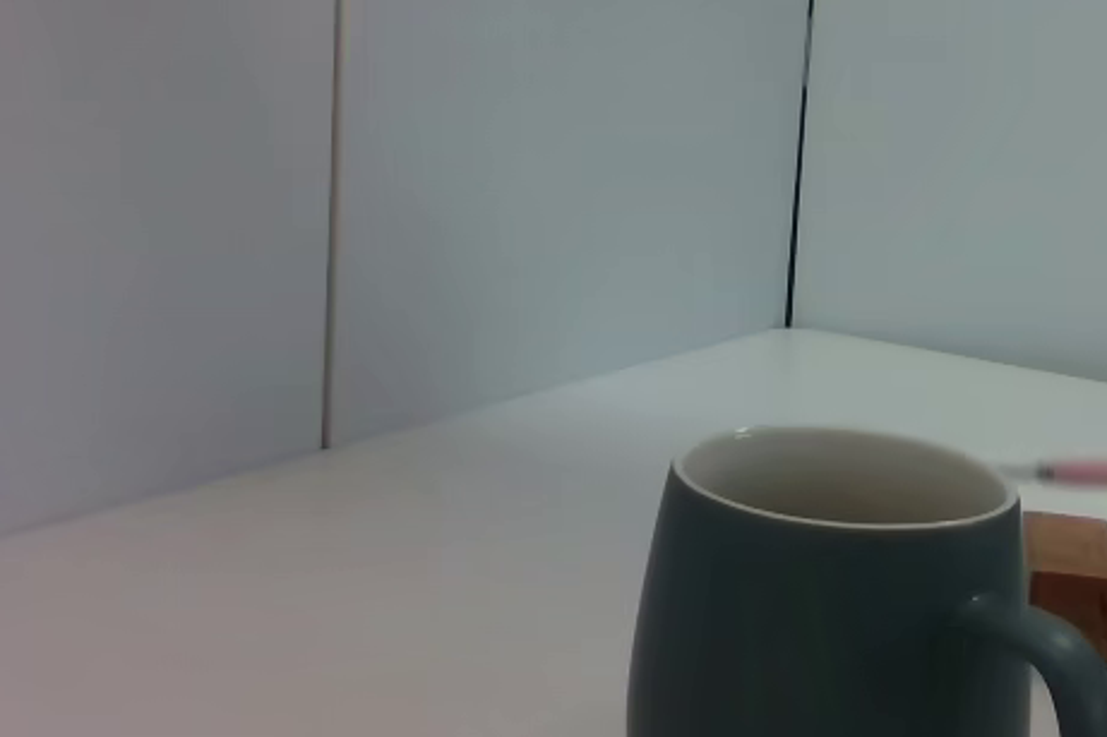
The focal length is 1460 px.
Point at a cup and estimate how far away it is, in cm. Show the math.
Pixel: (839, 637)
Endpoints: (639, 609), (1036, 609)
Apparent size = 1036 − 639 = 397 px
True size ≈ 8.6 cm
Depth = focal length × true size ÷ apparent size = 1460 × 8.6 ÷ 397 = 31.6 cm
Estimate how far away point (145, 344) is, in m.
0.533
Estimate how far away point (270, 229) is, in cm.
57.2
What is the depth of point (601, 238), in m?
0.764
